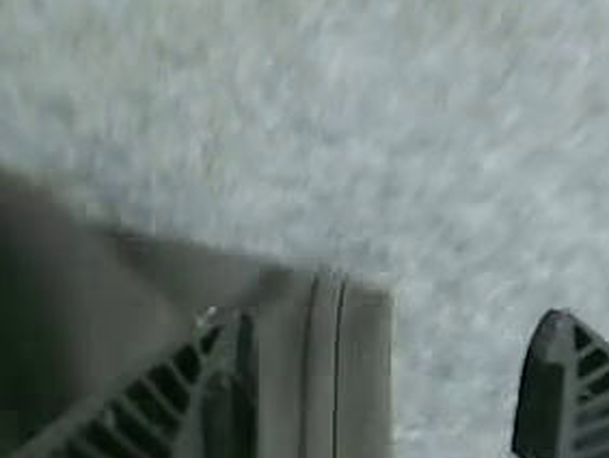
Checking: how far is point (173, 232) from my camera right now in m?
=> 0.244 metres
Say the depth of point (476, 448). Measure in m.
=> 0.231 metres
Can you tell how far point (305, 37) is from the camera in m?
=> 0.283 metres
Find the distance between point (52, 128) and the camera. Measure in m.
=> 0.254 metres
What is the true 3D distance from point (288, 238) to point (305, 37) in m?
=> 0.068 metres
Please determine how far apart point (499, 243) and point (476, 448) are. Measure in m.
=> 0.055 metres
